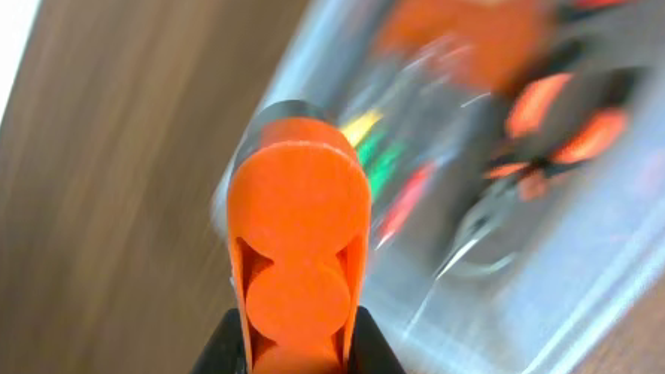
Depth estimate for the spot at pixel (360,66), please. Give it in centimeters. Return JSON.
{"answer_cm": 31.9}
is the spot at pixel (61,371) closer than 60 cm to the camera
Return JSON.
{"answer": true}
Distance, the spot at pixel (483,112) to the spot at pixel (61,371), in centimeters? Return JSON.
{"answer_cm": 41.3}
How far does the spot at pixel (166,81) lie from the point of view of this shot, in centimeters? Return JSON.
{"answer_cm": 35.6}
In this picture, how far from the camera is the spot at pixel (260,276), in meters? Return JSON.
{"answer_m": 0.067}
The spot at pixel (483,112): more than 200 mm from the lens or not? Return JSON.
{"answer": true}
